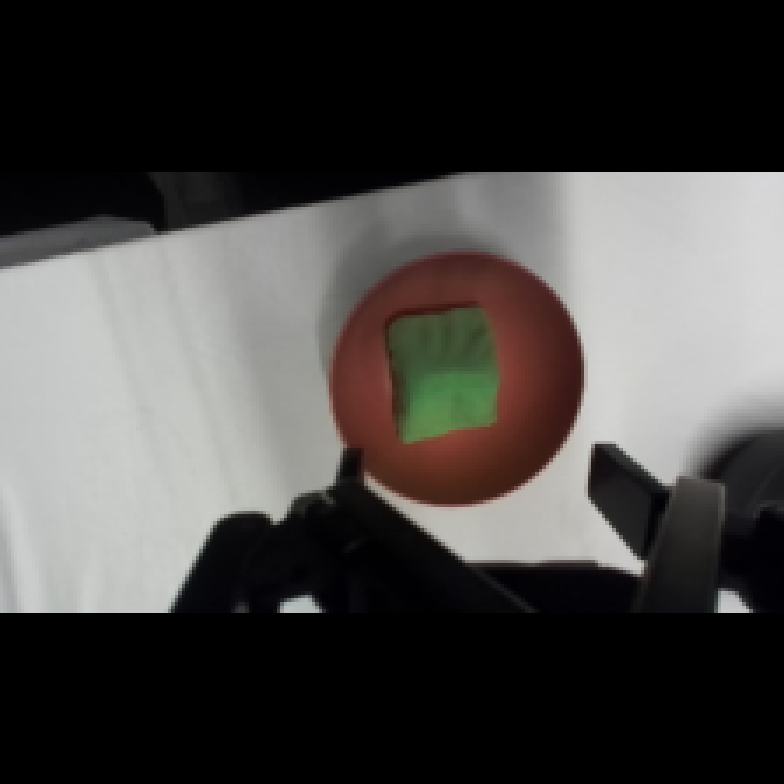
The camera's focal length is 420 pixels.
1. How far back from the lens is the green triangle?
30.1 cm
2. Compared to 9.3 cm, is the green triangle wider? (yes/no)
No
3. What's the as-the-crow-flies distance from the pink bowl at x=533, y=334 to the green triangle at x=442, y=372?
7.5 cm
